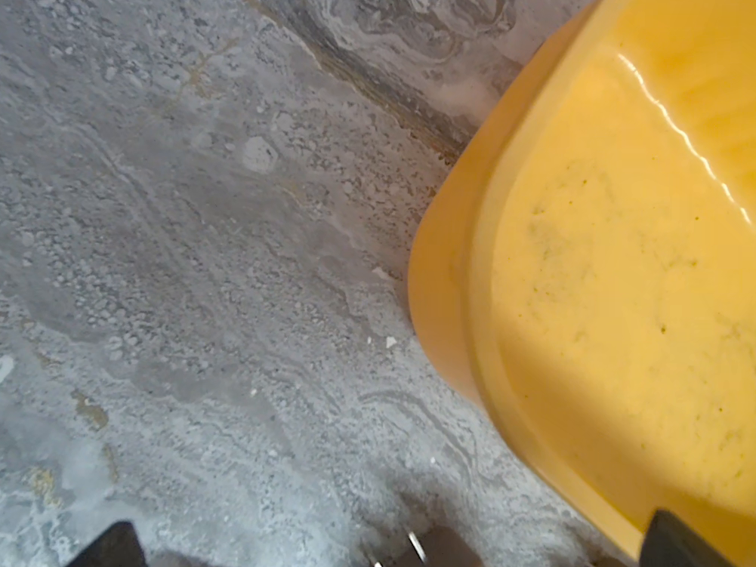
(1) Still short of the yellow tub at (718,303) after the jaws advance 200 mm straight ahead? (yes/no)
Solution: No
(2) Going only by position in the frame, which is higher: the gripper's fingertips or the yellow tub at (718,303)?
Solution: The yellow tub at (718,303)
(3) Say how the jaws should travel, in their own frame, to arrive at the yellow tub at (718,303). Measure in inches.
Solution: Right by 5.5 in, then down by 1.1 in, then forward by 4.8 in
